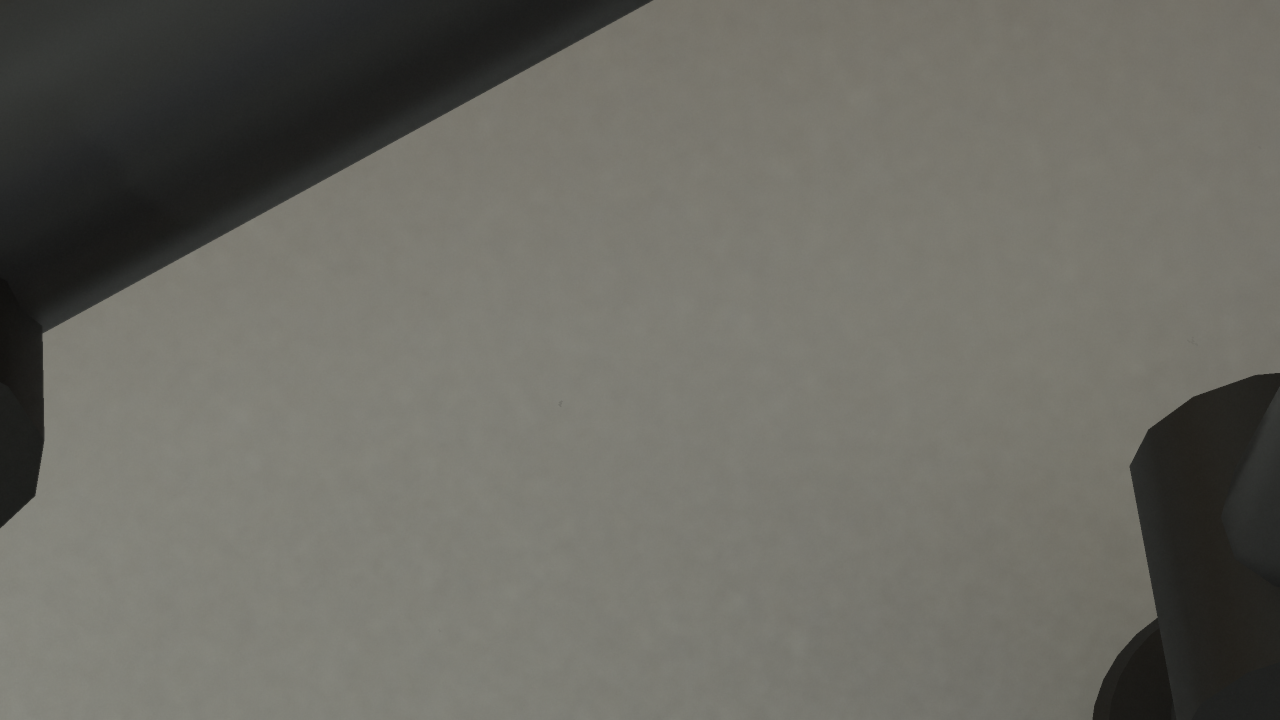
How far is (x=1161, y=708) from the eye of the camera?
107.3 centimetres

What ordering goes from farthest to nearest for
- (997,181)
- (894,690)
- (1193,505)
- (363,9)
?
(997,181), (894,690), (1193,505), (363,9)

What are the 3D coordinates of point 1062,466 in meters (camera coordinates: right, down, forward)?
(0.110, 0.028, 1.156)

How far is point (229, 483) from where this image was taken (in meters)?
1.161

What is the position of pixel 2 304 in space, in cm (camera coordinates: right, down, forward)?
(-9.5, -0.8, 66.4)

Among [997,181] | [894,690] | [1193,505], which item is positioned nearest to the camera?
[1193,505]

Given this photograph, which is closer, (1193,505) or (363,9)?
(363,9)

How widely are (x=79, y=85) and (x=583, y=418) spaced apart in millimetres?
519

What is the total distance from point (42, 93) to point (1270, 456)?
38.4cm

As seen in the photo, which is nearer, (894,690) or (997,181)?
(894,690)

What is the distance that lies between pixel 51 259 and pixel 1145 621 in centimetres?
51.6

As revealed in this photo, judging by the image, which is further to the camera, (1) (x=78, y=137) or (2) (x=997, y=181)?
(2) (x=997, y=181)

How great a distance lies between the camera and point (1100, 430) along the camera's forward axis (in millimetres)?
1162

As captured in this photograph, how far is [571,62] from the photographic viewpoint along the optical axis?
1.238 meters

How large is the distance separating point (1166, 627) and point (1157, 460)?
39mm

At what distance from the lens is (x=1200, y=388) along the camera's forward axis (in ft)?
3.832

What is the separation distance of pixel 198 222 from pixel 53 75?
32mm

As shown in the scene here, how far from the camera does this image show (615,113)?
4.025 ft

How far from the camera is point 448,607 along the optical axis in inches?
44.77

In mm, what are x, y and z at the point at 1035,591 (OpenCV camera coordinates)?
(101, 59, 1134)

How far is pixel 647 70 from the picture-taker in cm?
123.5

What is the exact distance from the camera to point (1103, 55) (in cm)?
123.3

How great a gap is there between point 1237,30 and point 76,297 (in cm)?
61.9
